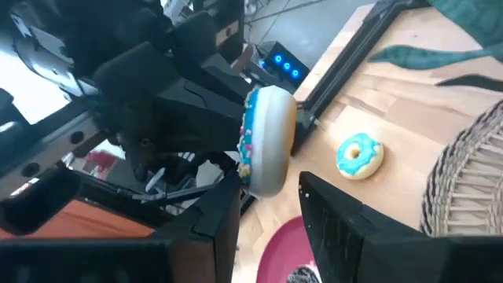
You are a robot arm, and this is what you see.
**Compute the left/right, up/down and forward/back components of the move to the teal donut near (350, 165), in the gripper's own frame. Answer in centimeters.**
Right: 15.7 cm, down: 13.5 cm, forward: 28.9 cm.

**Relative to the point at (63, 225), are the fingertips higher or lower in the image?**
Higher.

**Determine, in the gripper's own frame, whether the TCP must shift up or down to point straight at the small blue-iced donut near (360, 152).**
Down.

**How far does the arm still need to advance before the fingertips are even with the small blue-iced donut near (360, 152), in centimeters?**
29.1 cm.

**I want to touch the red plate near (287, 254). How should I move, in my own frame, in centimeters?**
Right: 5.6 cm, down: 30.6 cm, forward: 26.6 cm.

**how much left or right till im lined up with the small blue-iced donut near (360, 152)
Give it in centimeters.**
Right: 17.1 cm.

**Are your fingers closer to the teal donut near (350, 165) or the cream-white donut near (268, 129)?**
The cream-white donut.

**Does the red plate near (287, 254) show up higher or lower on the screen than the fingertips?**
Lower.

